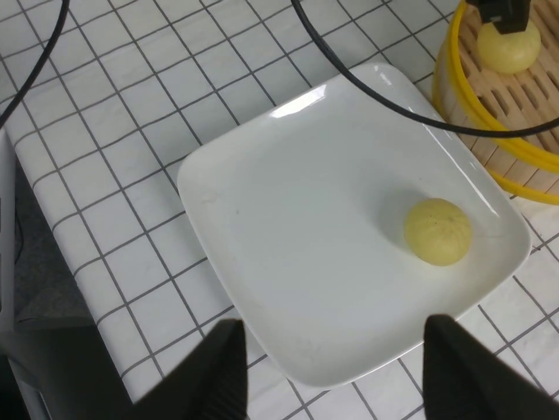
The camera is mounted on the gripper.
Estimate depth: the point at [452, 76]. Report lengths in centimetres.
around 44.4 centimetres
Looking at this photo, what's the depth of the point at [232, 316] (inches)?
around 17.0 inches
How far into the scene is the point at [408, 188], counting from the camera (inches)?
around 18.1 inches
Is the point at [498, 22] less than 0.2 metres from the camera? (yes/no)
no
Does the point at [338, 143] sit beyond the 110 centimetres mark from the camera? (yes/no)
no
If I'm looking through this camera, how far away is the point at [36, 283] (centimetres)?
around 123.3 centimetres
